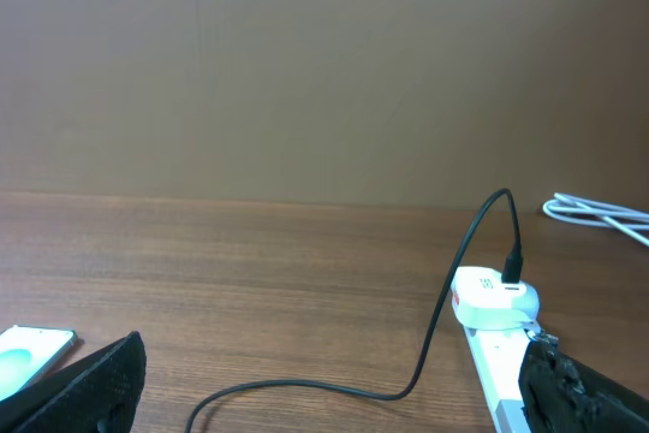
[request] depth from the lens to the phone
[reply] Approximately 32.2 centimeters.
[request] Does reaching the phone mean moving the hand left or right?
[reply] Left, no doubt.
